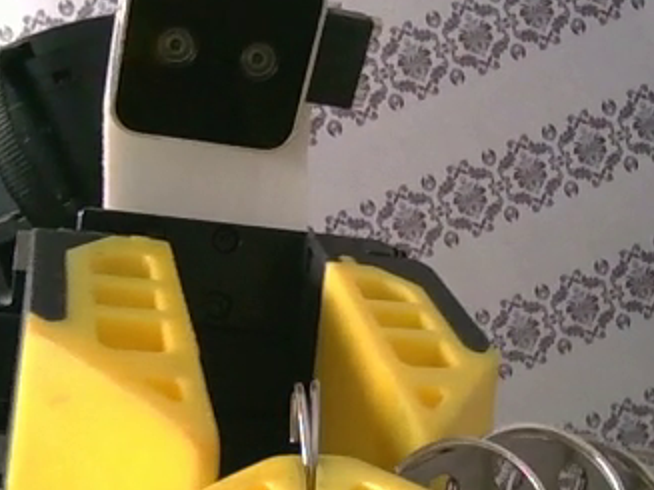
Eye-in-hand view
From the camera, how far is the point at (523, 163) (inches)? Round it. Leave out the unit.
28
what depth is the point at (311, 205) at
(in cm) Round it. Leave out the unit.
72
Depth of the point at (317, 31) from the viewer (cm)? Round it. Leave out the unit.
18
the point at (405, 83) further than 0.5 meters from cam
yes
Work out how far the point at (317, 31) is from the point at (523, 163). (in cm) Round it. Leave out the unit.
58
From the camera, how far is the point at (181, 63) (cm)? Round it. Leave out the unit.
17
